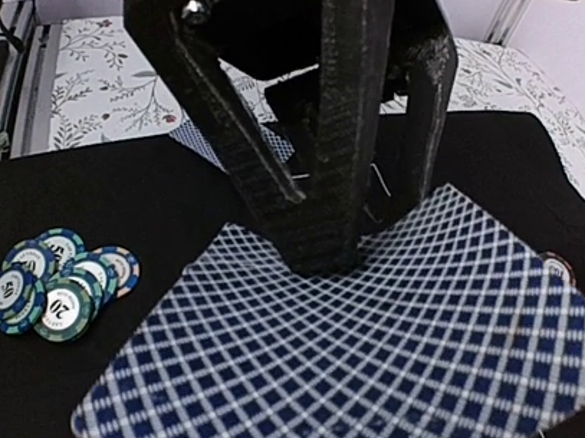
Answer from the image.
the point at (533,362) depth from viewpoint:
5cm.
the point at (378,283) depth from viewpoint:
8cm.
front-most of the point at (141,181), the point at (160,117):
The point at (141,181).
